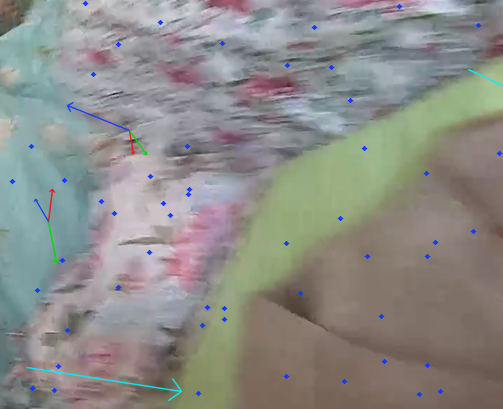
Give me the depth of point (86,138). 0.590 m
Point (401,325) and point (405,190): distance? 0.084 m
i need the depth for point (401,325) 0.200 m
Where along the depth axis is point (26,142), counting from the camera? 0.543 m
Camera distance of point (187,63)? 0.388 m
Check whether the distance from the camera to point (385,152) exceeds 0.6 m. no
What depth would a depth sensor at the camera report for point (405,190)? 0.246 m
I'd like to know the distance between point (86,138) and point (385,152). 0.447 m
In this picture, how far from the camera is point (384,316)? 0.213 m
